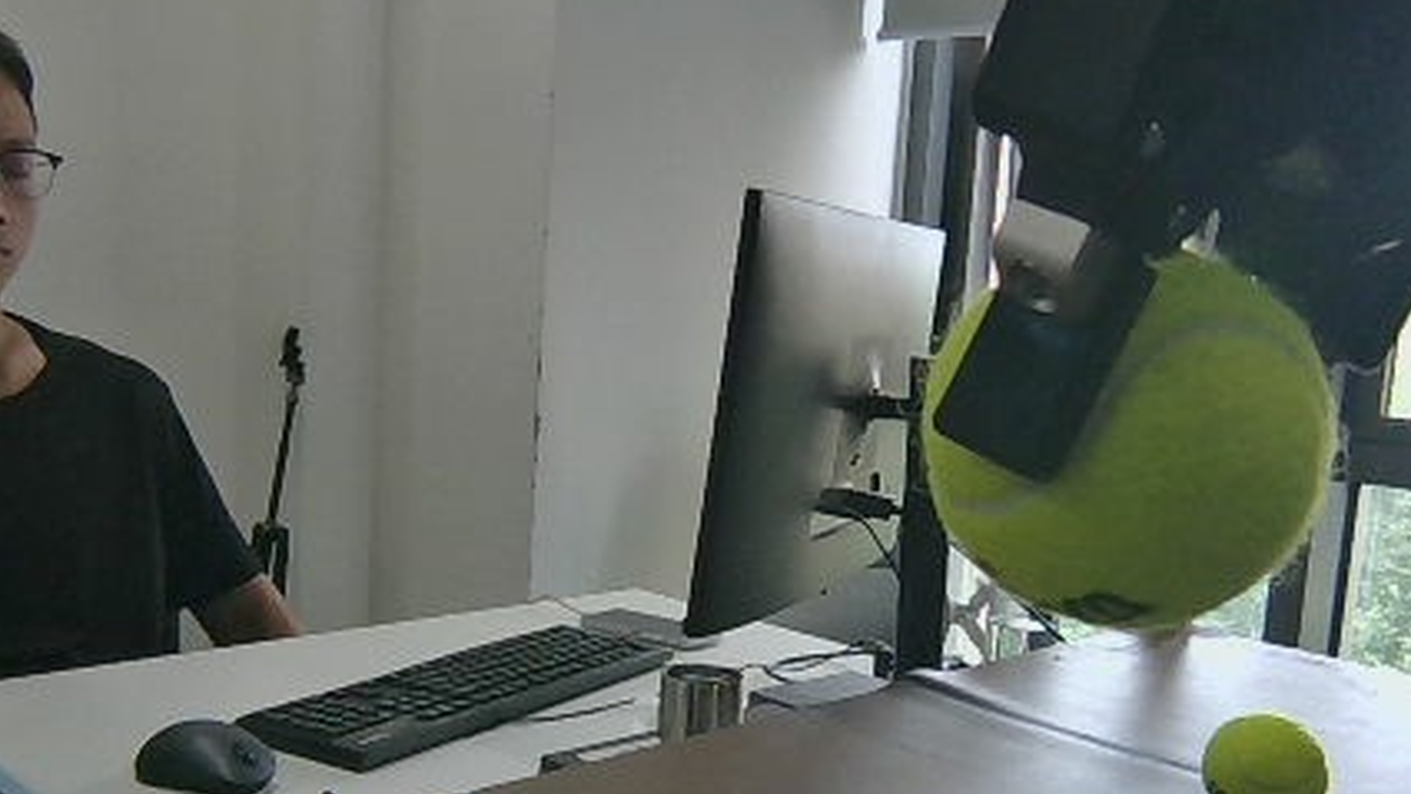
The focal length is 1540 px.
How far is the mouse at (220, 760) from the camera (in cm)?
110.0
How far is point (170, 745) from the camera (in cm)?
111.9
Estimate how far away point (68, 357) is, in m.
1.554
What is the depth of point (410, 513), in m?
2.689
